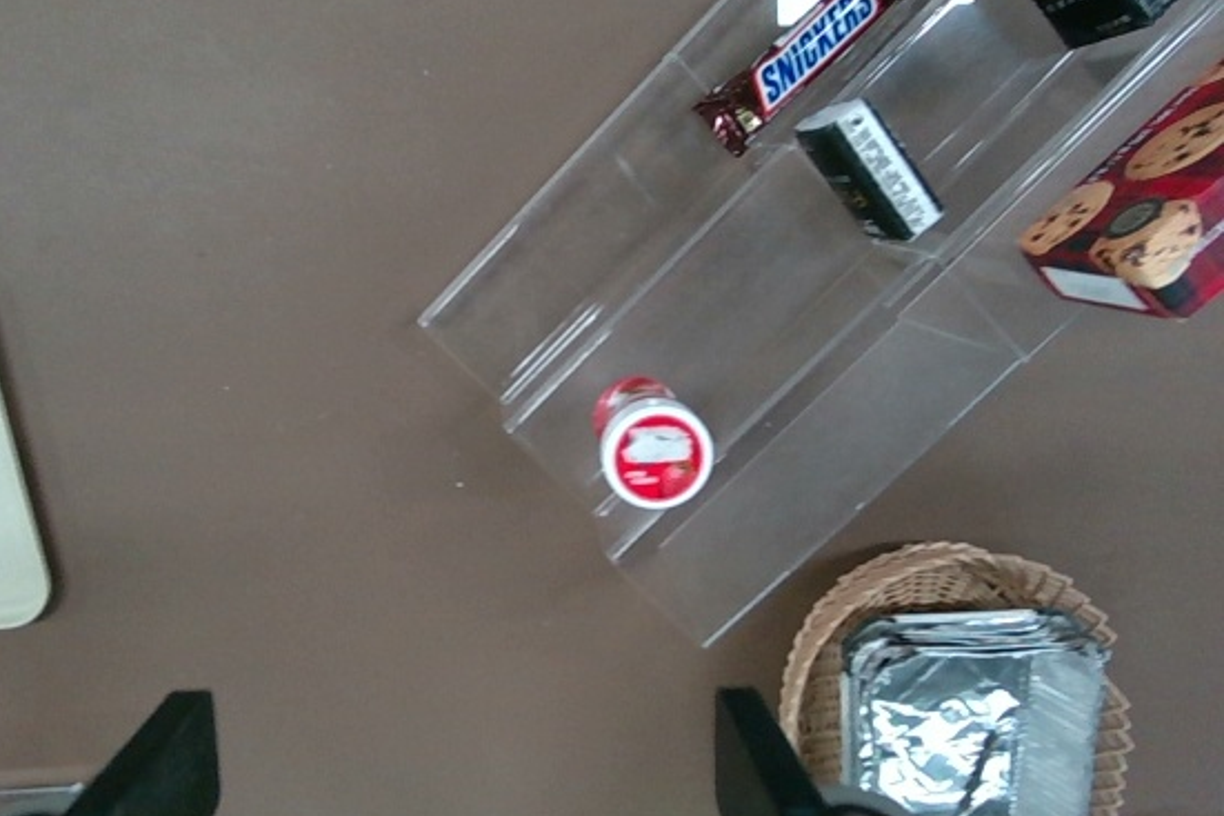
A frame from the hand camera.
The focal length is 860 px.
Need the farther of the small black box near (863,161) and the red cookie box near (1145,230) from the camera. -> The small black box.
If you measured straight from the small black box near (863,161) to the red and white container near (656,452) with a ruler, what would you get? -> Approx. 178 millimeters.
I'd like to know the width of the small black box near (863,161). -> Approx. 41 millimeters.
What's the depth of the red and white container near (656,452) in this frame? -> Approx. 425 millimeters.
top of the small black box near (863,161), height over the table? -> Approx. 145 millimeters.
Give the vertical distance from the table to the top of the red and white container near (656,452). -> Approx. 173 millimeters.
